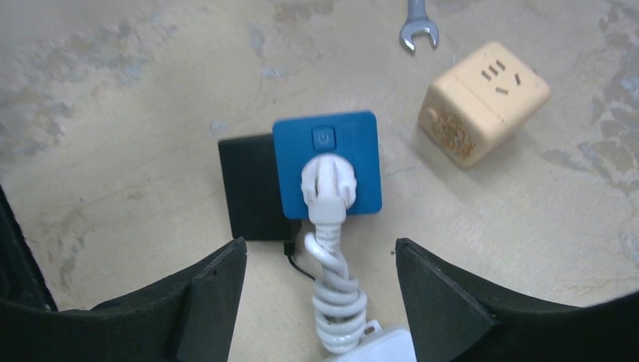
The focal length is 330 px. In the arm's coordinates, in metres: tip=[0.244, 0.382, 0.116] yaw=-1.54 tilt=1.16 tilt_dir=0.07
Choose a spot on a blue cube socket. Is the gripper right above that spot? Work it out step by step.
Blue cube socket: pixel (340, 133)
Going straight down, the gripper lands at: (326, 251)
Offset right in the picture ≈ 0.009 m
Offset up in the picture ≈ 0.063 m
Picture right, in the arm's axes = (cos(yaw), sin(yaw)) = (cos(-1.54), sin(-1.54)) = (0.031, -1.000)
Picture up, in the arm's axes = (-sin(yaw), cos(yaw)) = (1.000, 0.031)
Move = offset right × picture right + offset up × picture up = 0.009 × (0.031, -1.000) + 0.063 × (1.000, 0.031) = (0.063, -0.007) m
New position = tip + move = (0.244, 0.382) + (0.063, -0.007) = (0.307, 0.375) m
Distance to move = √(0.063² + (-0.007)²) = 0.063 m
Lined up (within 0.02 m)? 0.063 ≥ 0.02, so no
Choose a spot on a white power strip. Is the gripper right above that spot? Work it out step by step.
White power strip: pixel (384, 346)
Going straight down, the gripper lands at: (326, 251)
Offset right in the picture ≈ 0.030 m
Offset up in the picture ≈ -0.051 m
Picture right, in the arm's axes = (cos(yaw), sin(yaw)) = (cos(-1.54), sin(-1.54)) = (0.031, -1.000)
Picture up, in the arm's axes = (-sin(yaw), cos(yaw)) = (1.000, 0.031)
Move = offset right × picture right + offset up × picture up = 0.030 × (0.031, -1.000) + (-0.051) × (1.000, 0.031) = (-0.050, -0.032) m
New position = tip + move = (0.244, 0.382) + (-0.050, -0.032) = (0.194, 0.350) m
Distance to move = √((-0.050)² + (-0.032)²) = 0.059 m
Lined up (within 0.02 m)? 0.059 ≥ 0.02, so no
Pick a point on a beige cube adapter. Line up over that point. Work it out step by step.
Beige cube adapter: pixel (482, 99)
Going straight down, the gripper lands at: (326, 251)
Offset right in the picture ≈ 0.098 m
Offset up in the picture ≈ 0.094 m
Picture right, in the arm's axes = (cos(yaw), sin(yaw)) = (cos(-1.54), sin(-1.54)) = (0.031, -1.000)
Picture up, in the arm's axes = (-sin(yaw), cos(yaw)) = (1.000, 0.031)
Move = offset right × picture right + offset up × picture up = 0.098 × (0.031, -1.000) + 0.094 × (1.000, 0.031) = (0.097, -0.095) m
New position = tip + move = (0.244, 0.382) + (0.097, -0.095) = (0.341, 0.287) m
Distance to move = √(0.097² + (-0.095)²) = 0.136 m
Already lined up (within 0.02 m)? 0.136 ≥ 0.02, so no
